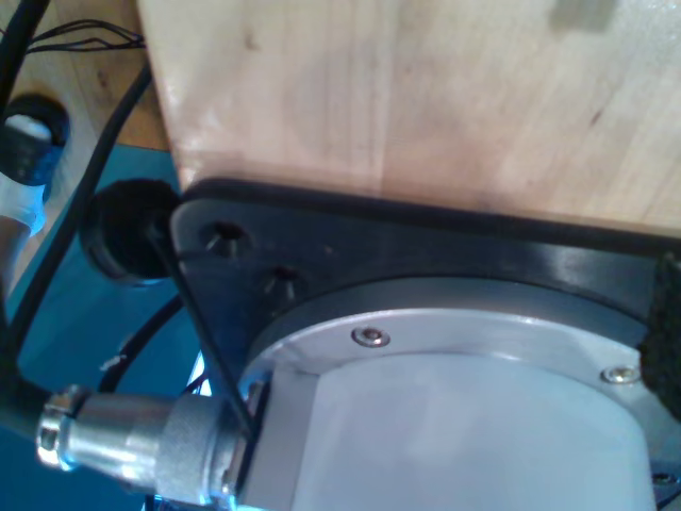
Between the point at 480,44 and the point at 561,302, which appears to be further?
the point at 561,302

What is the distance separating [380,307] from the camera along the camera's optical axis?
0.133 m

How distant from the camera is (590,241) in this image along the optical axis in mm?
121

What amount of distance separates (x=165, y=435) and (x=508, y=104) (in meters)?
0.105

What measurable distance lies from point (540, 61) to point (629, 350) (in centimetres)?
6.6

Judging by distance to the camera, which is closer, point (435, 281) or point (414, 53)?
point (414, 53)

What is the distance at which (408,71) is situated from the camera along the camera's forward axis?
0.338ft

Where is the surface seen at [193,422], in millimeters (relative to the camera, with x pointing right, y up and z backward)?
(-34, -38, -153)

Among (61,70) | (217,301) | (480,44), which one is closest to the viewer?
(480,44)

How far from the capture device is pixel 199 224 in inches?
5.27

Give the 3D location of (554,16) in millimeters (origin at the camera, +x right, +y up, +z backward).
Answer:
(31, 34, -93)

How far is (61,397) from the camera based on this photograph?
15.5 centimetres

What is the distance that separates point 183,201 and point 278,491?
6.4 cm

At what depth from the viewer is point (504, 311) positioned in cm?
12.8

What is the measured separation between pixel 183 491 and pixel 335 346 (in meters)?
0.049

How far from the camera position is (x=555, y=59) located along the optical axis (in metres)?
0.097

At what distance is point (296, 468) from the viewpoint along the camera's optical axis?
0.138 m
